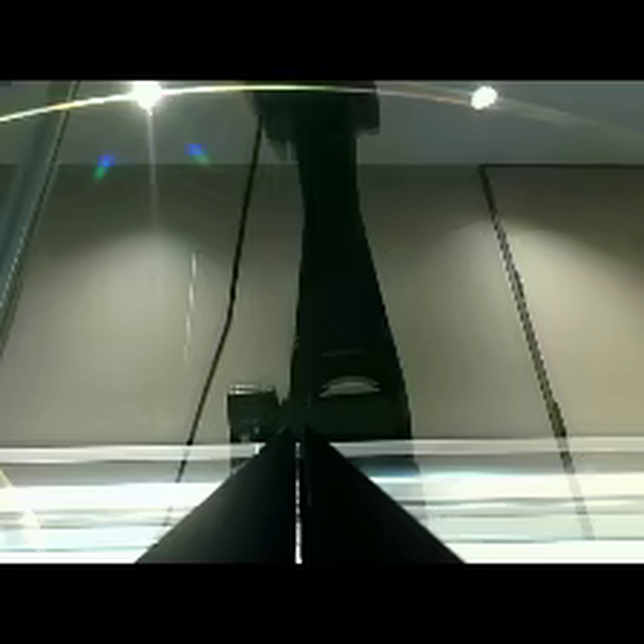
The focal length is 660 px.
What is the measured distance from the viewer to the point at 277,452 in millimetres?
177

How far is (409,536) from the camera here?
0.433 ft

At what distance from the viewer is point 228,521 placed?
13.7 centimetres

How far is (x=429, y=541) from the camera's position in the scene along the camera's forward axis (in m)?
0.13

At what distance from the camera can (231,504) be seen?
14.6cm
